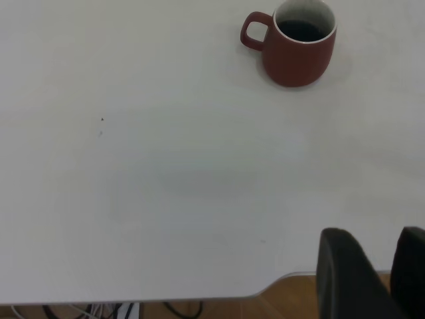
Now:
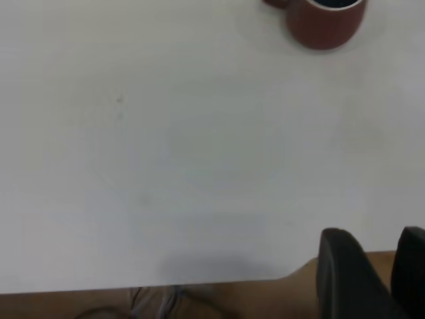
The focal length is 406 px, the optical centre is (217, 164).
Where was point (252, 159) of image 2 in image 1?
[227, 178]
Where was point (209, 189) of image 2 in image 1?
[183, 205]
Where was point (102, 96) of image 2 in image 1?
[85, 115]
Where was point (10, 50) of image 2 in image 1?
[1, 71]
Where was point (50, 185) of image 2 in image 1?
[21, 194]
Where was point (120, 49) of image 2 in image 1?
[107, 76]
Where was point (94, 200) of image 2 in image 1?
[64, 211]
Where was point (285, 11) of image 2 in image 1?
[261, 53]
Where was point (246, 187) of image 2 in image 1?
[220, 204]
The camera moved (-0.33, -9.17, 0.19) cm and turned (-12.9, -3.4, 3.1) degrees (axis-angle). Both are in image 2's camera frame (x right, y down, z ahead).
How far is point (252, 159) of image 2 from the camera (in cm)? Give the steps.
Match in image 1: (227, 178)
Lens distortion: small
Corrected for the turn = (227, 178) rotated by (12.9, 3.4, -3.1) degrees = (250, 84)
Disparity in y = 84 − 159 = -75 px
Pixels from centre = 84 − 164 = -80 px
Depth = (focal length × move down − pixels from centre × move ahead) ÷ disparity = (406 × (-9.17) − (-80) × 0.19) ÷ (-75) = (-3723.02 − (-15.2)) ÷ (-75) = -3707.82 ÷ (-75) = 49.4 cm
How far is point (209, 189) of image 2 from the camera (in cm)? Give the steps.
Match in image 1: (183, 205)
Lens distortion: small
Corrected for the turn = (183, 205) rotated by (12.9, 3.4, -3.1) degrees = (207, 114)
Disparity in y = 114 − 189 = -75 px
Pixels from centre = 114 − 164 = -50 px
Depth = (focal length × move down − pixels from centre × move ahead) ÷ disparity = (406 × (-9.17) − (-50) × 0.19) ÷ (-75) = (-3723.02 − (-9.5)) ÷ (-75) = -3713.52 ÷ (-75) = 49.5 cm
